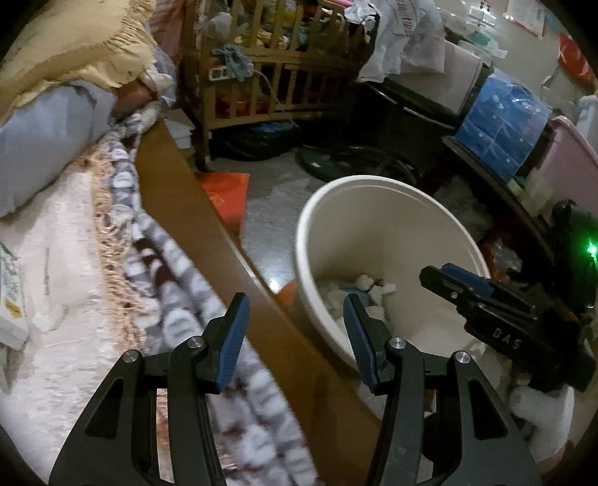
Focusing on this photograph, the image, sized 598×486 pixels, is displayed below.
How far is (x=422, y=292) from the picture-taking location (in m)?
0.350

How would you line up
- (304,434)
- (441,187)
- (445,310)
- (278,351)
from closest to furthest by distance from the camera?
1. (304,434)
2. (278,351)
3. (445,310)
4. (441,187)

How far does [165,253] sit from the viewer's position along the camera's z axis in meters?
0.156

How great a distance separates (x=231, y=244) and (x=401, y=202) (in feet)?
0.828

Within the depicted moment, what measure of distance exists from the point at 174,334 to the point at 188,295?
1.18 inches

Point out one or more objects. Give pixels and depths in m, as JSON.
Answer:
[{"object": "patterned blanket", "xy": [164, 261], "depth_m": 0.154}]

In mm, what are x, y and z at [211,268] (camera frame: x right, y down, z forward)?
(-67, 19, 175)

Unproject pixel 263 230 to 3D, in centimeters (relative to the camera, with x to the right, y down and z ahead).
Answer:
(-11.4, -4.9, 80.7)

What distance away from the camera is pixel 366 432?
0.368ft

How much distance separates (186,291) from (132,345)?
56 mm

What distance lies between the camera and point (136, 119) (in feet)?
0.856

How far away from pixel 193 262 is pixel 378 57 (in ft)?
2.911

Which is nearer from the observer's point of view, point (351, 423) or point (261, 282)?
point (351, 423)

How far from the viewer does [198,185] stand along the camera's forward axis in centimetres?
23.5

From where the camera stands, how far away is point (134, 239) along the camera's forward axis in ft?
0.537

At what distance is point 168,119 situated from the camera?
0.847 metres

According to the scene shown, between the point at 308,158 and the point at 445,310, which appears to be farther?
the point at 308,158

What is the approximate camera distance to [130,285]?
14.1 centimetres
